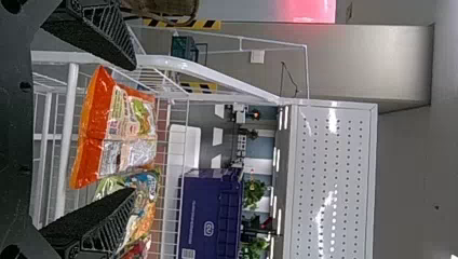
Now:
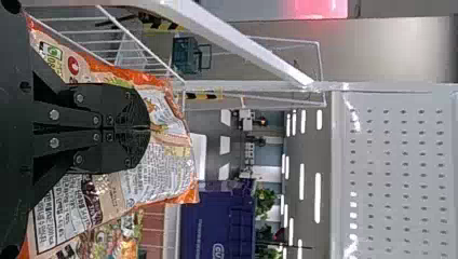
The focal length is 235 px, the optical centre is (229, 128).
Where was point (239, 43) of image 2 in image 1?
[226, 82]
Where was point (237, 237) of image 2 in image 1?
[225, 216]
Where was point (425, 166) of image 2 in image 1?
[349, 158]
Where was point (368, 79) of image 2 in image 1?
[351, 81]
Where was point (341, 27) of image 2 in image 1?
[329, 31]
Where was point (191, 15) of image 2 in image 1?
[199, 72]
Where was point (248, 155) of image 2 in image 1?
[240, 147]
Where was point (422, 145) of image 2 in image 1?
[349, 144]
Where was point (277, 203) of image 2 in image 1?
[266, 194]
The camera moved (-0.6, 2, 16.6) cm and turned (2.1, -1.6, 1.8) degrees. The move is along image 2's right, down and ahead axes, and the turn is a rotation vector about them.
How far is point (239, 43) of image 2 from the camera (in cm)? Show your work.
In image 1: (226, 82)
Lens distortion: small
With the camera's turn undone = (226, 82) rotated by (-2.1, 1.6, -1.8) degrees = (231, 91)
Parallax in y = 91 - 43 = 48 px
Pixels from centre = 91 - 128 = -37 px
Depth = (focal length × move down - pixels from centre × move ahead) / parallax = (235 × 2 - (-37) × 16.6) / 48 = (470 - (-614.2)) / 48 = 1084.2 / 48 = 22.6 cm
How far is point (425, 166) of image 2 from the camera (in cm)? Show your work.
In image 1: (349, 158)
Lens distortion: small
With the camera's turn undone = (349, 158) rotated by (-2.1, 1.6, -1.8) degrees = (359, 163)
Parallax in x = 359 - 425 = -66 px
Pixels from centre = 359 - 229 = 130 px
Depth = (focal length × move right - pixels from centre × move ahead) / parallax = (235 × (-0.6) - 130 × 16.6) / (-66) = (-141 - 2158) / (-66) = -2299 / (-66) = 34.8 cm
